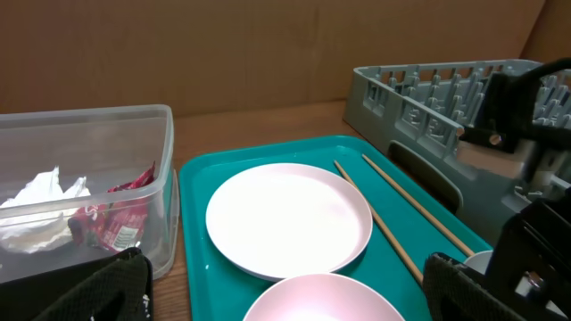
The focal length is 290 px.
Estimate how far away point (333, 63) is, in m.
0.64
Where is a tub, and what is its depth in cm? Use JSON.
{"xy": [89, 169], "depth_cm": 37.6}
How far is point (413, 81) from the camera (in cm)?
61.8
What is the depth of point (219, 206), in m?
0.34
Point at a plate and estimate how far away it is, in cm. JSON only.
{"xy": [290, 218], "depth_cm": 34.4}
